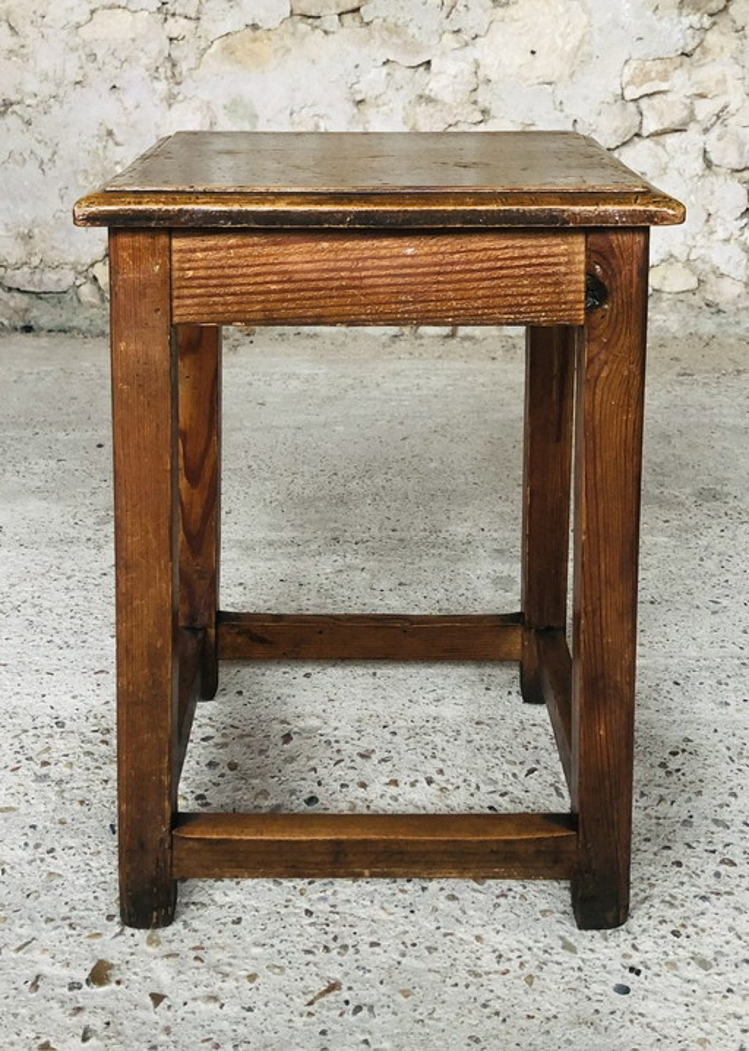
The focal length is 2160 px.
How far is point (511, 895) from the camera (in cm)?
134.7
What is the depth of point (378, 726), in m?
1.576
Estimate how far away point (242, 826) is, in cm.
131.7
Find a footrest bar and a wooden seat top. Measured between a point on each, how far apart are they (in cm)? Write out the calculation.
Footrest bar: pixel (375, 846), depth ≈ 131.4 cm
Wooden seat top: pixel (378, 180), depth ≈ 125.3 cm
Offset across the image ≈ 39.5 cm
Depth offset = 131.4 - 125.3 = 6.1 cm
Straight-line distance = √(offset across the image² + depth offset²) = √(39.5² + 6.1²) = 40.0 cm
